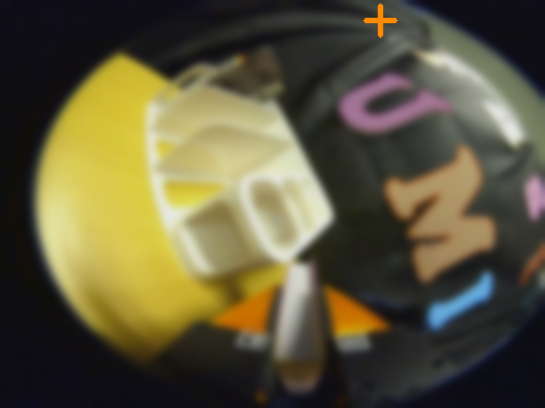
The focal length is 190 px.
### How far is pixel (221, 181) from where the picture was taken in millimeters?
347 millimeters

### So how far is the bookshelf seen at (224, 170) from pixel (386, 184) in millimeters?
373 millimeters

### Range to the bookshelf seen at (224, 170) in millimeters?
333 millimeters

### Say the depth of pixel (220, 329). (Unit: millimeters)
66 millimeters

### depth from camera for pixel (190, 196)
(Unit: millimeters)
253 millimeters

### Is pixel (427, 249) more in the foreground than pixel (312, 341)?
no

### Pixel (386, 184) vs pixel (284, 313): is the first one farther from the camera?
yes

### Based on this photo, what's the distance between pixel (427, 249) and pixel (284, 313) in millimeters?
440 millimeters

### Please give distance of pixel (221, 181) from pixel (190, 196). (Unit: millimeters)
103 millimeters

